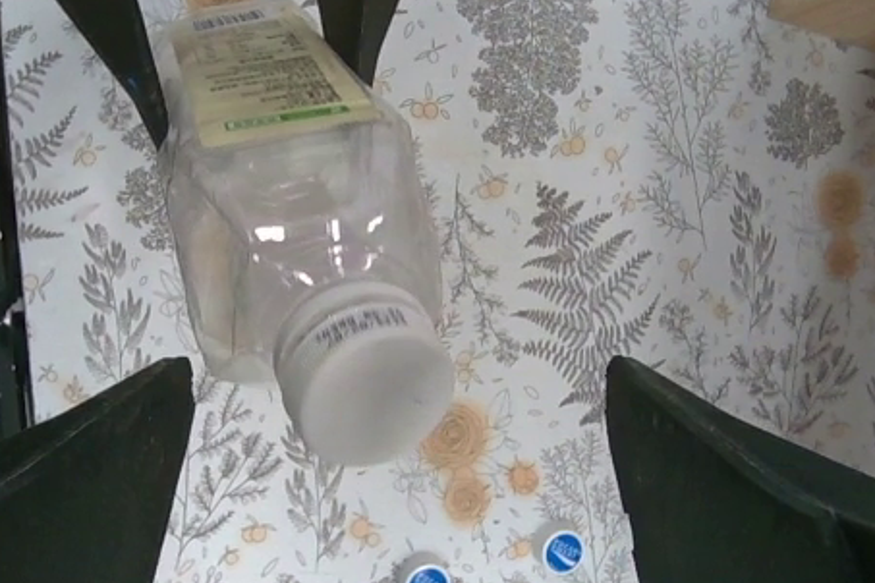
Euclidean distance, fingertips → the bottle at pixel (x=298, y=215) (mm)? The gap is 62 millimetres.
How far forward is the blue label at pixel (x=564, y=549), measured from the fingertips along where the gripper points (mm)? Approx. 92 millimetres.
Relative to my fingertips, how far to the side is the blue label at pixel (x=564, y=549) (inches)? Estimate: 4.0 inches to the right.
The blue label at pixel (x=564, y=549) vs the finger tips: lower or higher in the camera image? In the camera image, the blue label at pixel (x=564, y=549) appears lower than the finger tips.
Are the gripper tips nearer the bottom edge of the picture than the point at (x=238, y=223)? Yes.
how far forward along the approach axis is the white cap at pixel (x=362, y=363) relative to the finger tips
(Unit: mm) Something like 9 millimetres.
